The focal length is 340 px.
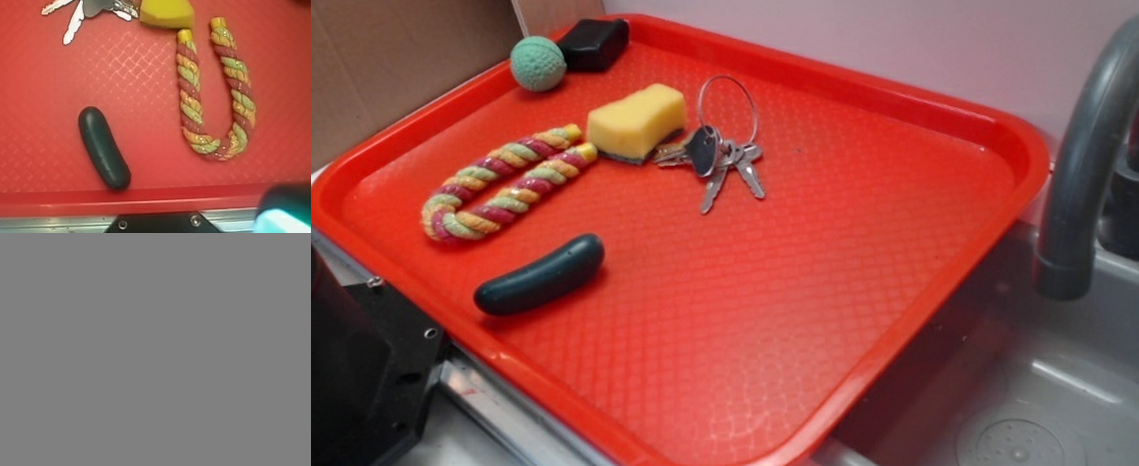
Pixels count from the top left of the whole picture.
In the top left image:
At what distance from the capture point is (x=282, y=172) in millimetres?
312

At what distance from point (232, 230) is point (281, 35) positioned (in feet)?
0.617

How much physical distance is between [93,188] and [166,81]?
0.384ft

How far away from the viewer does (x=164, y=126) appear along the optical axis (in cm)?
30.8

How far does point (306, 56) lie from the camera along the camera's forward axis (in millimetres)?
324

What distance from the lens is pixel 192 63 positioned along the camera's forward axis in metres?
0.305

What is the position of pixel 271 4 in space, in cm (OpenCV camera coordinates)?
(11.1, -10.7, 32.5)

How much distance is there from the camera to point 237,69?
0.307 m

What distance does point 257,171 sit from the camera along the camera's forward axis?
12.23 inches

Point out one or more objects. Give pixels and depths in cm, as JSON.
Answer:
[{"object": "keys", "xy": [87, 0], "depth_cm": 30.6}]

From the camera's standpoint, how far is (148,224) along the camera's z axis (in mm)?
285

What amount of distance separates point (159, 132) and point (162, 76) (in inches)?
2.04

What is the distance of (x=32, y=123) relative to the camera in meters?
0.299

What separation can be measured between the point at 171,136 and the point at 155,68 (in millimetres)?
64

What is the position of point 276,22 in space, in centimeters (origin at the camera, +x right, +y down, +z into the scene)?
(11.6, -9.0, 32.4)
